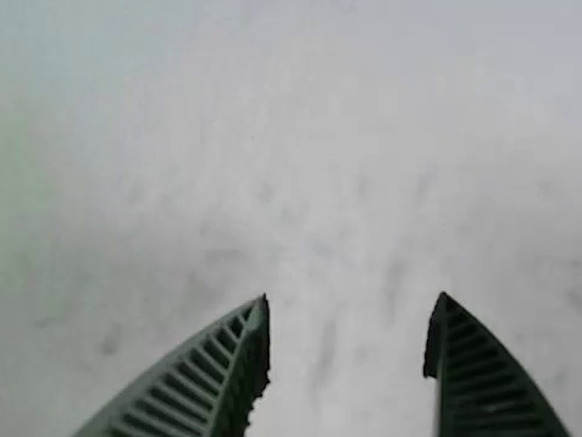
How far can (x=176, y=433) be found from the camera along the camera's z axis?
85 mm

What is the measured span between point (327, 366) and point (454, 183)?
0.08 meters

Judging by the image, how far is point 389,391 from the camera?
0.603ft

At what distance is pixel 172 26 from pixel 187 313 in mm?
114

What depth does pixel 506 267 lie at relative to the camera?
0.20 meters

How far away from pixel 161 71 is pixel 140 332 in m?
0.10

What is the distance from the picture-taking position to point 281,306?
18.9cm

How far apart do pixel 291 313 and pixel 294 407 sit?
30 mm

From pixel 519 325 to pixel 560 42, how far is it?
0.12 metres

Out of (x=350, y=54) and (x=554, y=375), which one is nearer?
(x=554, y=375)

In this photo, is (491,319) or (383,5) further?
(383,5)

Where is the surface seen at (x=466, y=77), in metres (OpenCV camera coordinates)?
(0.069, -0.056, 0.219)

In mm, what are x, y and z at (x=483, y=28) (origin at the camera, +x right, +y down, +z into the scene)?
(78, -77, 226)

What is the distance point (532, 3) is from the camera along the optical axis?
23.0 centimetres

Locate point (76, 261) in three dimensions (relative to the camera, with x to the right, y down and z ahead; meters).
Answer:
(-0.073, 0.015, 0.190)

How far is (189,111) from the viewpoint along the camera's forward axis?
0.685 feet

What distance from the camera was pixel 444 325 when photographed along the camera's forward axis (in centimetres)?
11.2

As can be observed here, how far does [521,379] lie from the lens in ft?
0.31

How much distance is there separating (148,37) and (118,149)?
0.05m

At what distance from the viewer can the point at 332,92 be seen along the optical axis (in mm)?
214

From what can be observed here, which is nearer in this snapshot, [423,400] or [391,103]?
[423,400]
